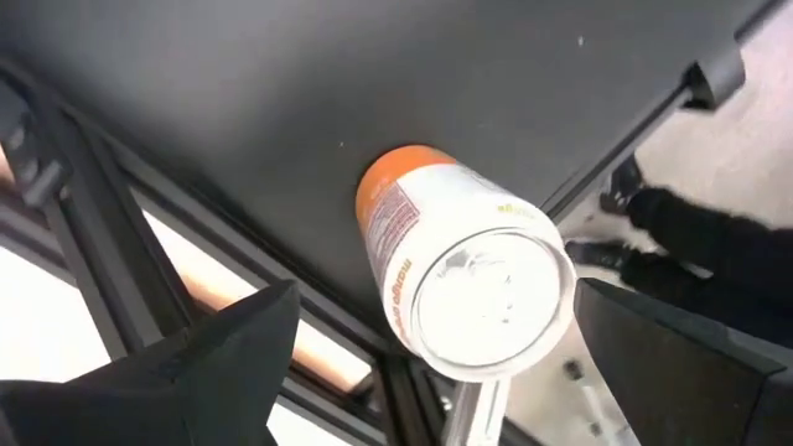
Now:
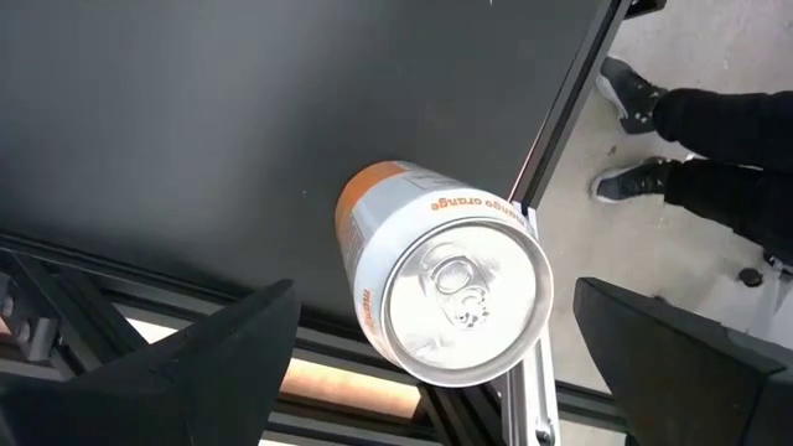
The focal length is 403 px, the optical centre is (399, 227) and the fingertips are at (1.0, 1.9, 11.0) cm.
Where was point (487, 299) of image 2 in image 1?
[513, 307]
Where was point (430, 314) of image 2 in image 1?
[459, 306]
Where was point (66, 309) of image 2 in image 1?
[82, 164]
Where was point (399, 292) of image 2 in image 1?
[437, 280]
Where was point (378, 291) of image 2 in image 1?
[422, 269]
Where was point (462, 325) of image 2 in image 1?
[482, 324]
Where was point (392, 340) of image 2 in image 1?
[415, 325]
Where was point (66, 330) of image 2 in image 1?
[77, 185]
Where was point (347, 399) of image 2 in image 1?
[297, 354]
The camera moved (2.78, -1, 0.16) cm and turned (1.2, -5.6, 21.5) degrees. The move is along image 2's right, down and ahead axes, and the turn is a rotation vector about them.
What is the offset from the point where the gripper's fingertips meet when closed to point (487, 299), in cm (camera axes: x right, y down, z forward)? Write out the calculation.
In image 1: (513, 307)
Lens distortion: small
Corrected for the turn = (513, 307) rotated by (-1.2, 5.6, -21.5) degrees = (581, 262)
Disparity in x = 581 - 487 = 94 px
Pixels from centre = 581 - 399 = 182 px
Depth = (focal length × move right - pixels from centre × move ahead) / disparity = (403 × 2.78 - 182 × 0.16) / 94 = (1120.34 - 29.12) / 94 = 1091.22 / 94 = 11.6 cm
Right of the camera = (x - centre x) × depth / focal length = (487 - 399) × 11.6 / 403 = 2.5 cm
Down from the camera = (y - centre y) × depth / focal length = (299 - 227) × 11.6 / 403 = 2.1 cm
Offset = (right, down, depth) - fingertips = (2.5, 2.1, 11.6) - (1.0, 1.9, 11.0) = (1.5, 0.2, 0.6) cm
If I closed now, would that point be between the fingertips? maybe
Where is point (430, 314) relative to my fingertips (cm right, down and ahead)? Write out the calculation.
In image 1: (459, 306)
Lens distortion: small
Corrected for the turn = (459, 306) rotated by (-1.2, 5.6, -21.5) degrees = (527, 281)
Disparity in x = 527 - 430 = 97 px
Pixels from centre = 527 - 399 = 128 px
Depth = (focal length × move right - pixels from centre × move ahead) / disparity = (403 × 2.78 - 128 × 0.16) / 97 = (1120.34 - 20.48) / 97 = 1099.86 / 97 = 11.3 cm
Right of the camera = (x - centre x) × depth / focal length = (430 - 399) × 11.3 / 403 = 0.9 cm
Down from the camera = (y - centre y) × depth / focal length = (314 - 227) × 11.3 / 403 = 2.4 cm
Offset = (right, down, depth) - fingertips = (0.9, 2.4, 11.3) - (1.0, 1.9, 11.0) = (-0.1, 0.5, 0.3) cm
If I closed now, would that point be between the fingertips? yes
